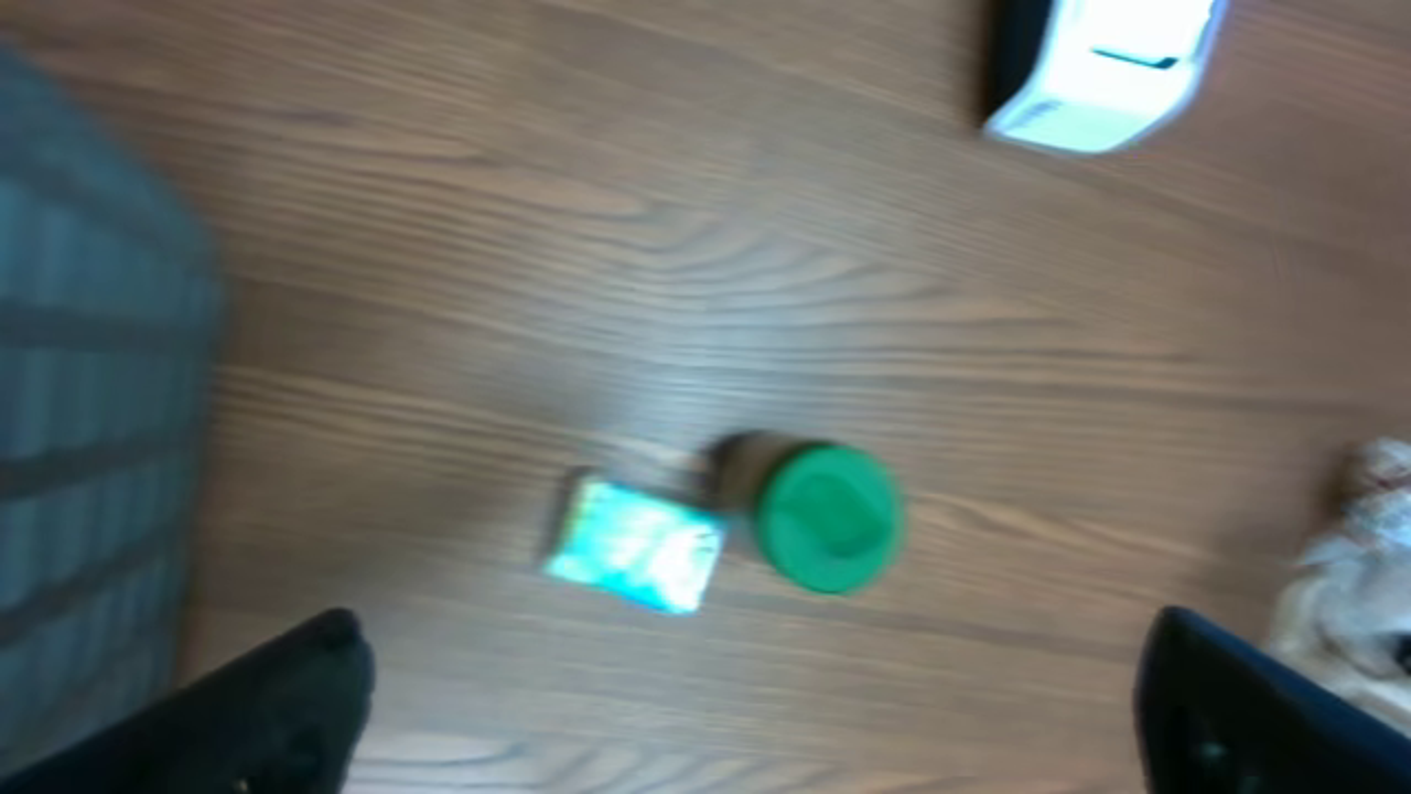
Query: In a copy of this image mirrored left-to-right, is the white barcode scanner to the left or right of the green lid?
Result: left
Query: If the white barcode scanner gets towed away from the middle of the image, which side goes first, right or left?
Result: right
